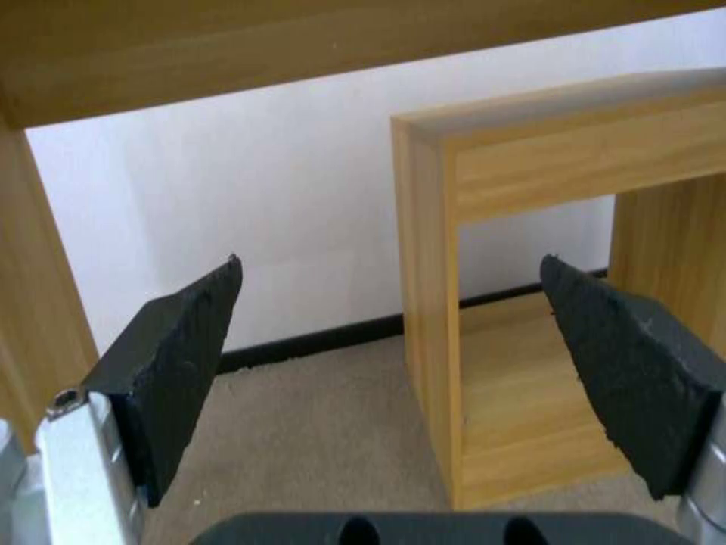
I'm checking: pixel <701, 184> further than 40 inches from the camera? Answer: Nope
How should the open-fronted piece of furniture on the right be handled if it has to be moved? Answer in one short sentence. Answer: Grip it firmly by a side panel and move it slowly so it doesn't tip or scrape the wall.
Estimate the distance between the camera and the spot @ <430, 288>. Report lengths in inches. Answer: 22.7 inches
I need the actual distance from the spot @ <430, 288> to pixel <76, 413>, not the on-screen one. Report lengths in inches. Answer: 21.0 inches
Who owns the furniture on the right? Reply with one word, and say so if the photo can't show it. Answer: Unknown
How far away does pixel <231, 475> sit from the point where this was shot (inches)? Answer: 29.2 inches
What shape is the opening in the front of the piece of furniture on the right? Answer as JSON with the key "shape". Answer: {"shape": "rectangular"}
